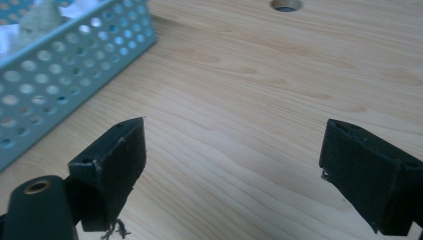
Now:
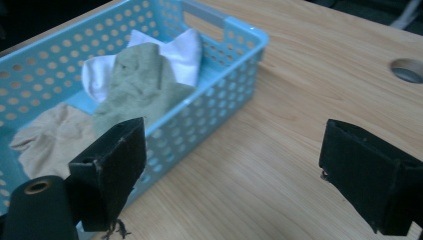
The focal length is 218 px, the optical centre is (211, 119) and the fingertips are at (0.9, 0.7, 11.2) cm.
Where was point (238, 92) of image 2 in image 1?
[135, 31]
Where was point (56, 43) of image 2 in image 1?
out of view
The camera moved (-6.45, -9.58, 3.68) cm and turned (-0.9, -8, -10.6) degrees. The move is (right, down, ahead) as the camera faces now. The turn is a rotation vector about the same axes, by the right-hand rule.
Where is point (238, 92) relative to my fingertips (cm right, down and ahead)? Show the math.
Match in image 1: (135, 31)
Lens distortion: small
With the camera's turn undone = (135, 31) rotated by (0.9, 8, 10.6) degrees = (184, 21)
Parallax in y = 21 - 92 = -71 px
Pixels from centre = 21 - 119 = -98 px
Depth = (focal length * move down - pixels from centre * move ahead) / parallax = (218 * (-9.58) - (-98) * 3.68) / (-71) = (-2088.44 - (-360.64)) / (-71) = -1727.8 / (-71) = 24.3 cm
Right of the camera = (x - centre x) * depth / focal length = (238 - 211) * 24.3 / 218 = 3.0 cm
Down from the camera = (y - centre y) * depth / focal length = (92 - 119) * 24.3 / 218 = -3.0 cm
From the fingertips = (right, down, depth) - fingertips = (3.0, -3.0, 24.3) - (0.9, 0.7, 11.2) = (2.1, -3.7, 13.1) cm
Between the fingers? no
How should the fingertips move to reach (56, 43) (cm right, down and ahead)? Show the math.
Match in image 1: out of view, so can't triangulate
Estimated depth: about 26.3 cm
Right of the camera: about -18.9 cm
Down from the camera: about -9.3 cm
From the fingertips = (right, down, depth) - fingertips = (-18.9, -9.3, 26.3) - (0.9, 0.7, 11.2) = (-19.8, -10.0, 15.1) cm
Between the fingers? no
